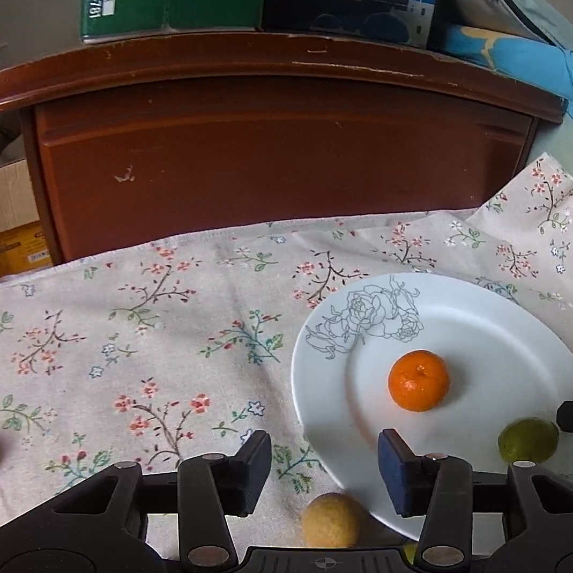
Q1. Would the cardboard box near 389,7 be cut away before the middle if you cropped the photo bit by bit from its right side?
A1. yes

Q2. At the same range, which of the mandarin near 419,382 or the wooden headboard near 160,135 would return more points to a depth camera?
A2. the wooden headboard

